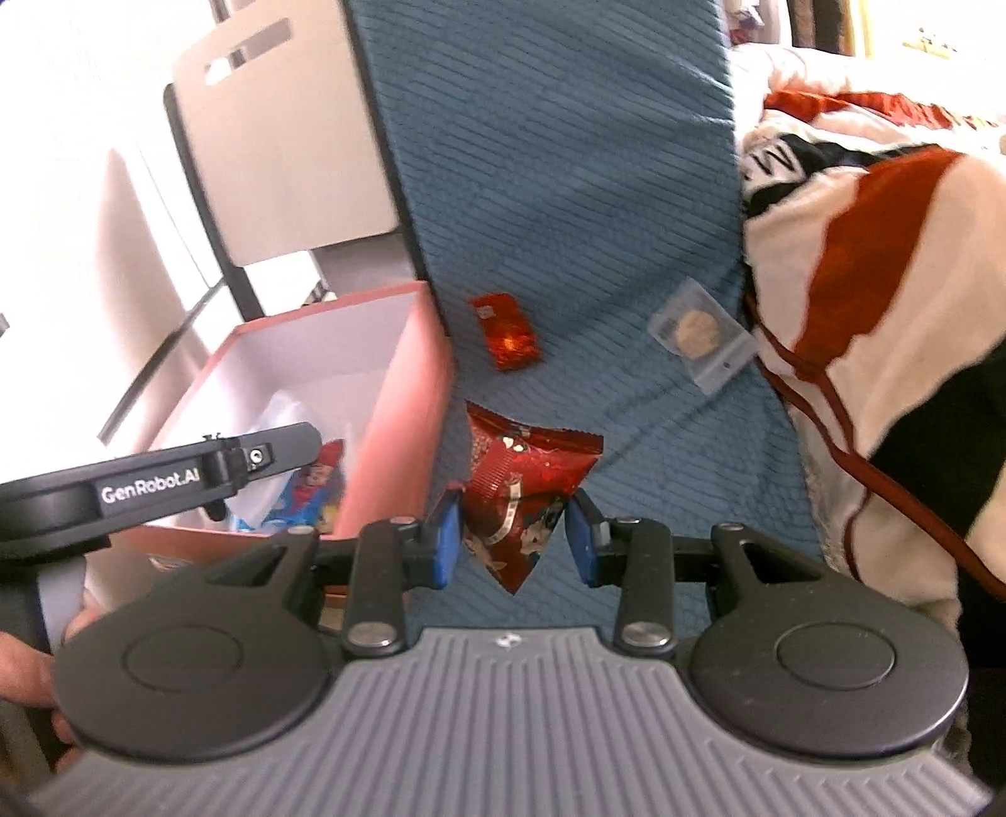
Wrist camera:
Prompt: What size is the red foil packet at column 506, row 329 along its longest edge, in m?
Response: Roughly 0.097m.

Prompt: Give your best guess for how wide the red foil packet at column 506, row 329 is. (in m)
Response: About 0.058m, judging by the image.

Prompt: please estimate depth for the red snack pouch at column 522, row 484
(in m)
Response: Around 0.128m.

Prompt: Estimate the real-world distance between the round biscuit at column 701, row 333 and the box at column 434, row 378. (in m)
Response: About 0.294m.

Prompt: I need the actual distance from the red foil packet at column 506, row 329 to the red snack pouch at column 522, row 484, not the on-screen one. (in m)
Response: That's roughly 0.410m.

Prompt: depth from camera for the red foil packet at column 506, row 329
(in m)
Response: It's about 0.527m away.

